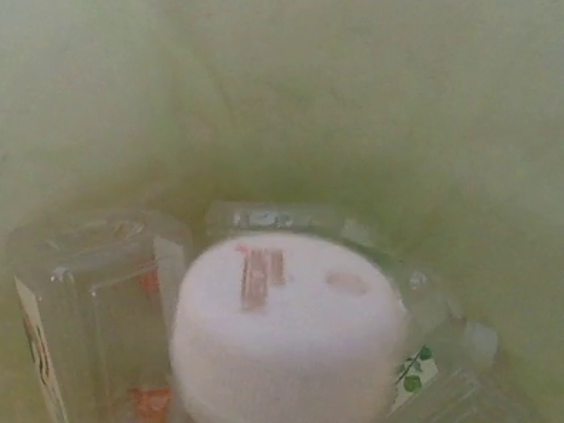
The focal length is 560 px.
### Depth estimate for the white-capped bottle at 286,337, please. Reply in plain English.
76mm, roughly.

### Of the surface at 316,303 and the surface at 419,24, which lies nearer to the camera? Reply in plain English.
Going with the surface at 316,303.

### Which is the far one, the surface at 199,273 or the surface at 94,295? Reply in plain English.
It's the surface at 94,295.

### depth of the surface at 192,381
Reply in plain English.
Close to 79mm.

